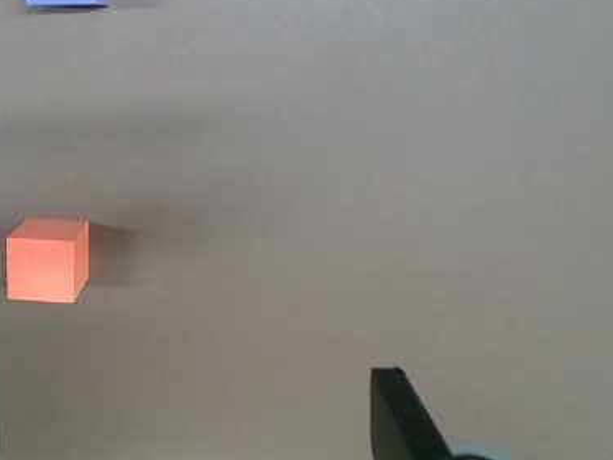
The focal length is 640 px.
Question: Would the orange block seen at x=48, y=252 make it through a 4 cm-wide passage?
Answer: No.

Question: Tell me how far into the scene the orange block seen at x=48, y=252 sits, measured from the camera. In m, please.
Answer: 0.580 m.

